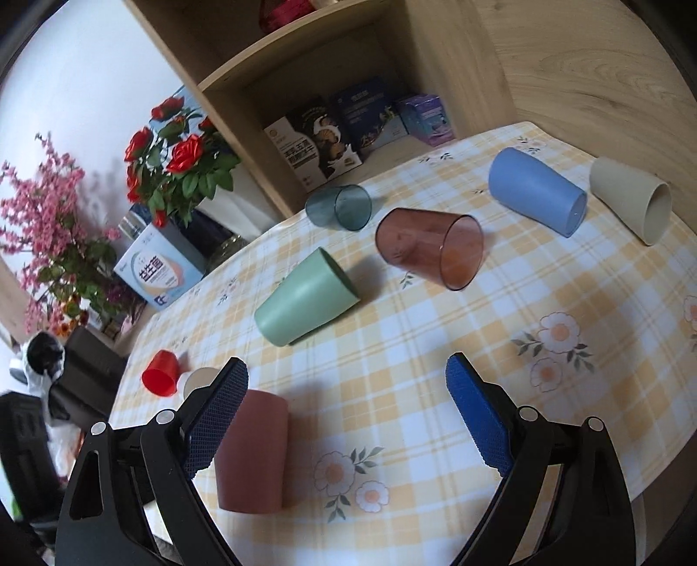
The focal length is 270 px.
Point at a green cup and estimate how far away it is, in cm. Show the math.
Position in the image: (316, 291)
Edge pixels: (285, 279), (320, 326)
Span in pixels = √((320 - 285)² + (326 - 279)²) = 59 px
Physical span ≈ 6.1 cm
Distance = focal length × physical span / span in pixels = 270 × 6.1 / 59 = 27.9 cm
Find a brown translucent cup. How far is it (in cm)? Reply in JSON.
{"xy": [439, 246], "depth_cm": 20.6}
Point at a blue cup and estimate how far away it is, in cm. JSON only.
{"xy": [521, 181], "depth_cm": 21.9}
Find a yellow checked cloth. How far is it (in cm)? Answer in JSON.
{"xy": [528, 319], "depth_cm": 18.5}
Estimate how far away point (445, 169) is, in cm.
40.5
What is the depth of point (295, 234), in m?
0.496
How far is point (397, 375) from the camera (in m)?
0.218
